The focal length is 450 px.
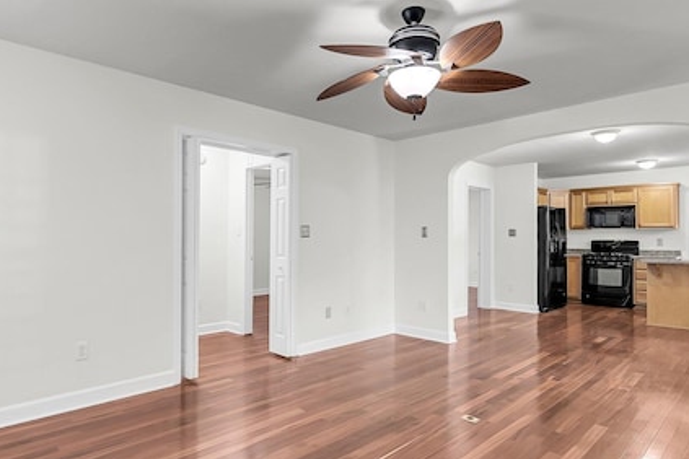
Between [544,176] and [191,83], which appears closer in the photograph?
[191,83]

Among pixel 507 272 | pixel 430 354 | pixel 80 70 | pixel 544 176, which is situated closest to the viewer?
pixel 80 70

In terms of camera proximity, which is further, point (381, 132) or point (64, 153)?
point (381, 132)

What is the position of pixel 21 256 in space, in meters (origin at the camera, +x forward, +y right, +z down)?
(2.91, -2.18, 0.18)

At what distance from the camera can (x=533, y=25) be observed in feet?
9.05

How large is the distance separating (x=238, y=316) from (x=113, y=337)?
8.13 ft

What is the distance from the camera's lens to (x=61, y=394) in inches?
120

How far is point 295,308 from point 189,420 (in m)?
1.84

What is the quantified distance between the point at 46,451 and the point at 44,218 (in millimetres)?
1506

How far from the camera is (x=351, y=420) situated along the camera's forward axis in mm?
3025

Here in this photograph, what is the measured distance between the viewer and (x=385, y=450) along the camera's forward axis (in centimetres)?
261

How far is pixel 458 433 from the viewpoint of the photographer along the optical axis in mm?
2849

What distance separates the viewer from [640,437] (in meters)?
2.85

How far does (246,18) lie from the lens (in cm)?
262

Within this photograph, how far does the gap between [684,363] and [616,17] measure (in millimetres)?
3594

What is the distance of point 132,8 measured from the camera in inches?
98.7

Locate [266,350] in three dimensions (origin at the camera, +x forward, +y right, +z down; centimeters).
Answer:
(491, -88, 135)

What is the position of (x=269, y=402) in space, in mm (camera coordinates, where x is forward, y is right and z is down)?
(3331, -575, 1316)

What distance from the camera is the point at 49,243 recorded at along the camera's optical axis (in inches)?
119

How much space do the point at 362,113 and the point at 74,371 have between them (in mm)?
3391

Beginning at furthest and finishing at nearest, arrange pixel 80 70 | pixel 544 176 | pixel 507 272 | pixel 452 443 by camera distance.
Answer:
pixel 544 176 > pixel 507 272 > pixel 80 70 > pixel 452 443

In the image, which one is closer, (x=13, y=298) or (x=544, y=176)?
(x=13, y=298)

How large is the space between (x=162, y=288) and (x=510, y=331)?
177 inches
